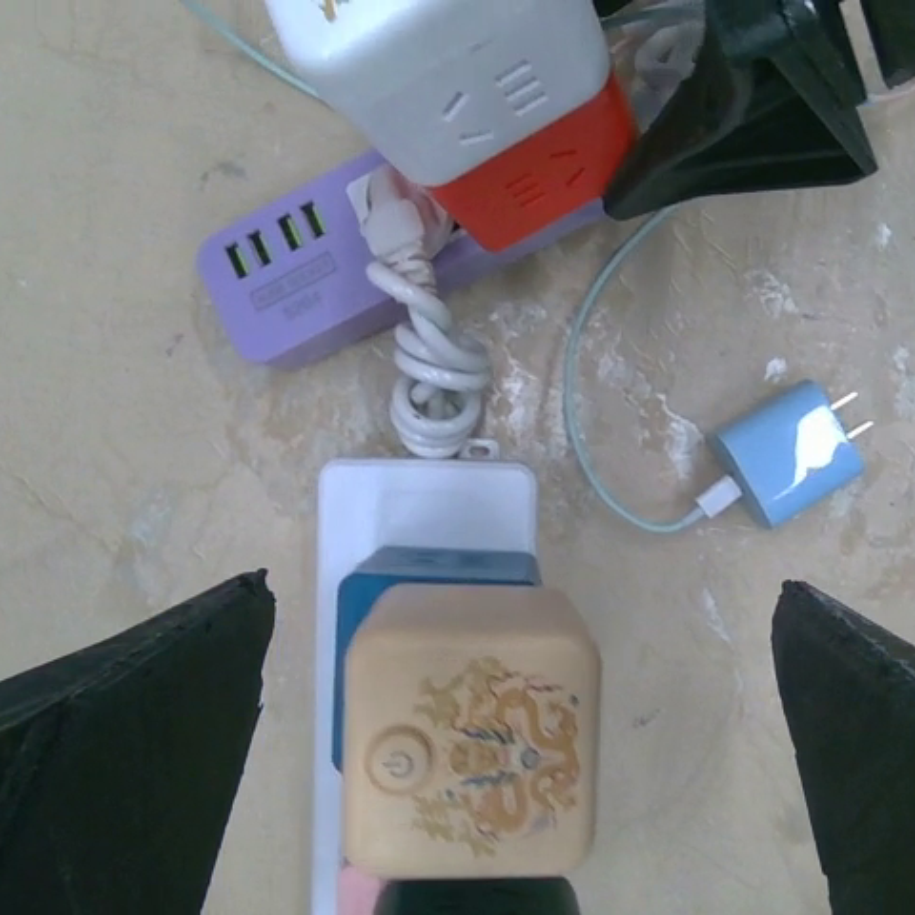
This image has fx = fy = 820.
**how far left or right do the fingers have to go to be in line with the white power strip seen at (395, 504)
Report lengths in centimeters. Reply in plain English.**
The TCP must translate sideways to align with the white power strip seen at (395, 504), by 5.4cm left.

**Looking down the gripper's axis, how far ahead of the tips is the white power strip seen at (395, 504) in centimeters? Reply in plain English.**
The remaining forward travel before the fingers are even with the white power strip seen at (395, 504) is 10.6cm.

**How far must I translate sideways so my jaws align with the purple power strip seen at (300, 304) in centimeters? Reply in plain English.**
With respect to the gripper tips, the lateral displacement of the purple power strip seen at (300, 304) is 8.5cm left.

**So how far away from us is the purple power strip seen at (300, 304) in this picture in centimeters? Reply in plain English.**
The camera is separated from the purple power strip seen at (300, 304) by 28.5cm.

